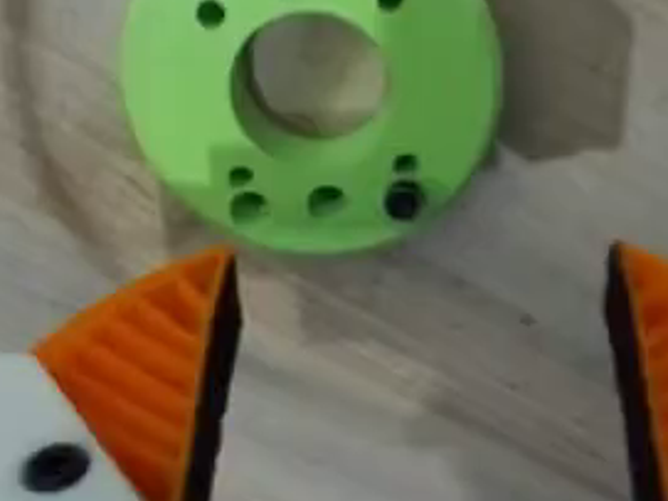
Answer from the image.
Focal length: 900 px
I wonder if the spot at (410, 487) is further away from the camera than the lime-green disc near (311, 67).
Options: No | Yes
Yes

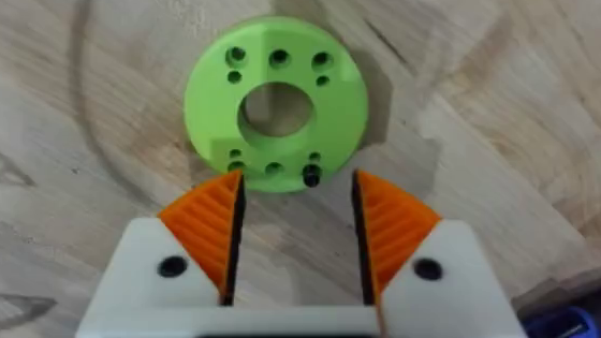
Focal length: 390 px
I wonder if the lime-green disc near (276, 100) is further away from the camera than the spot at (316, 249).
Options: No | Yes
No

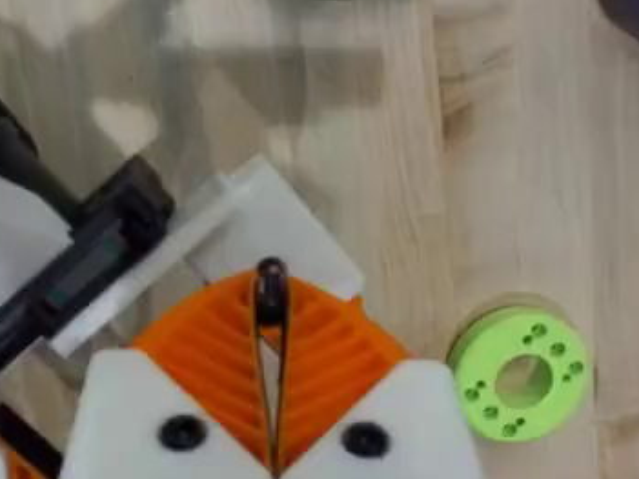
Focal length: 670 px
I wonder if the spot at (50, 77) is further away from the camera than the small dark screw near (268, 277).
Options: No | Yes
Yes

